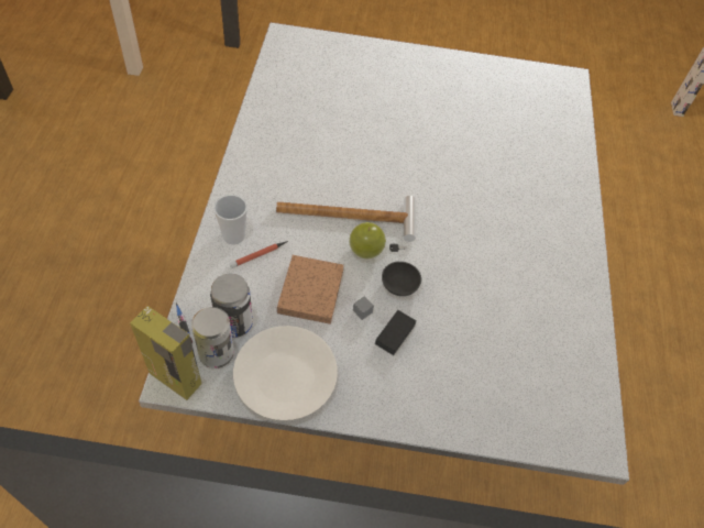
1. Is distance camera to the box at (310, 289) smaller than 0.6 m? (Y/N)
N
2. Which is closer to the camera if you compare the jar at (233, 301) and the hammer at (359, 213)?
jar
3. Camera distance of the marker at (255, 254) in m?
1.42
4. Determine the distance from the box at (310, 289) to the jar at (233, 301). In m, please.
0.20
